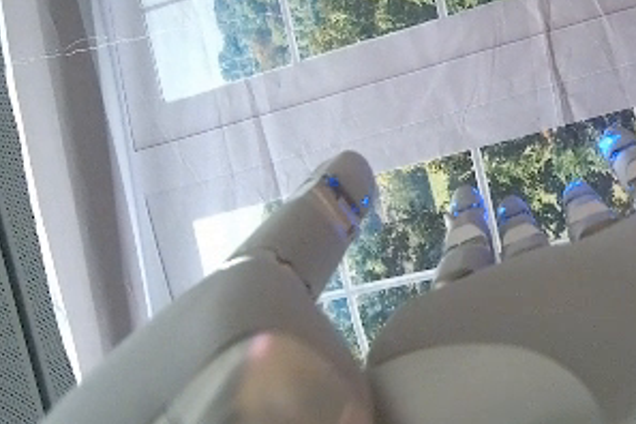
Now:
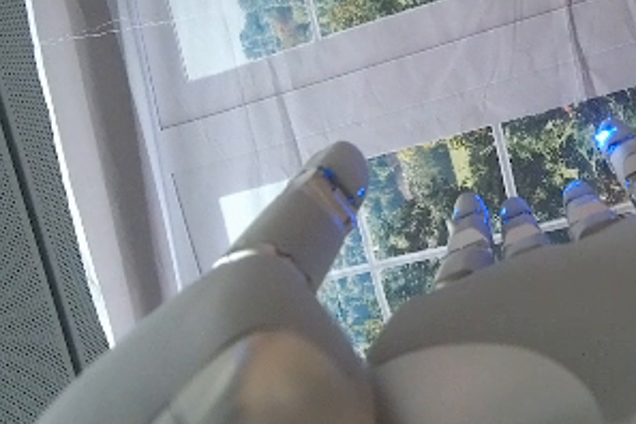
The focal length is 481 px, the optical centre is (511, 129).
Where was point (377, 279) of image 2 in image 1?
[354, 305]
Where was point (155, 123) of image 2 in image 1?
[129, 144]
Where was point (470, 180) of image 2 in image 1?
[448, 205]
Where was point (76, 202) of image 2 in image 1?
[44, 224]
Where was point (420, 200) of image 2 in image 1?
[398, 224]
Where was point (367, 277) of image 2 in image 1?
[343, 303]
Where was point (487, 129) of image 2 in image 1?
[466, 153]
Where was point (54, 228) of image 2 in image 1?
[22, 252]
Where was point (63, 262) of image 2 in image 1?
[29, 285]
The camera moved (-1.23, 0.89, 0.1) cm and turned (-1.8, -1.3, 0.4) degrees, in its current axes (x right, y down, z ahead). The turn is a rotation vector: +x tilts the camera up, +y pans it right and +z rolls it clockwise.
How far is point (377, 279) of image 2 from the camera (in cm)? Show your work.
Same point in image 1: (354, 305)
Lens distortion: small, but non-square pixels can throw off triangulation
Estimated depth: about 61.0 cm
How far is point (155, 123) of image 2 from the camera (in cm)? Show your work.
Same point in image 1: (129, 144)
Lens distortion: small
Without the rotation = (129, 144) rotated by (1.8, 1.3, -0.4) degrees = (147, 131)
Disparity in x = 147 - 155 = -8 px, too small to triangulate
Estimated depth: about 64.8 cm
